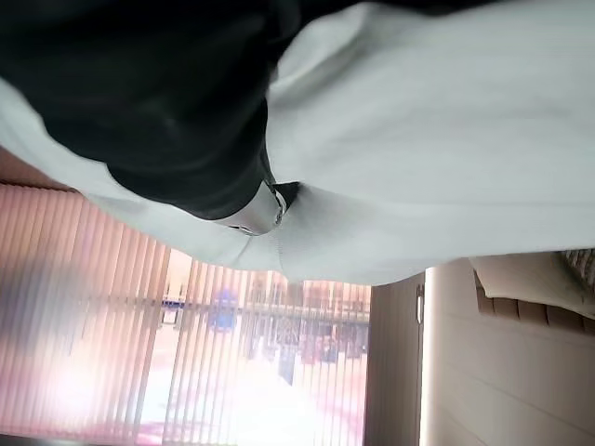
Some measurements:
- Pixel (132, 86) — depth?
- 0.07 m.
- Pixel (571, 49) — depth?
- 0.07 m.
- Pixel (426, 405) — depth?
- 1.68 m.
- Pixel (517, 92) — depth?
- 0.08 m.
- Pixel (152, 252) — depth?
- 1.81 m.
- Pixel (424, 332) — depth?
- 1.68 m.
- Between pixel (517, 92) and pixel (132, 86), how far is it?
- 0.10 m.
